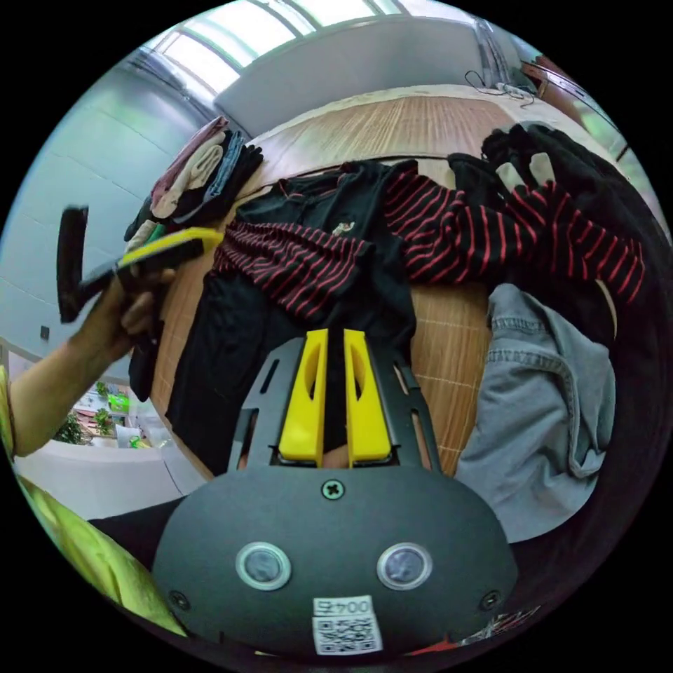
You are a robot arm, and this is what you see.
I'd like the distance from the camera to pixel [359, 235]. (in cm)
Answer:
20.6 cm
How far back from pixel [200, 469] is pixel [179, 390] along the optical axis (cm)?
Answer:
6.4 cm
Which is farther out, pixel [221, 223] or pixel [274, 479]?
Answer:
pixel [221, 223]
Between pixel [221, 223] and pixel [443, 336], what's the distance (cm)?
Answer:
58.2 cm
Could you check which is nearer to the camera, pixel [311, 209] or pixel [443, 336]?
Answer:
pixel [443, 336]
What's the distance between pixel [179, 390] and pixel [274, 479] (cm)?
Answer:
40.7 cm
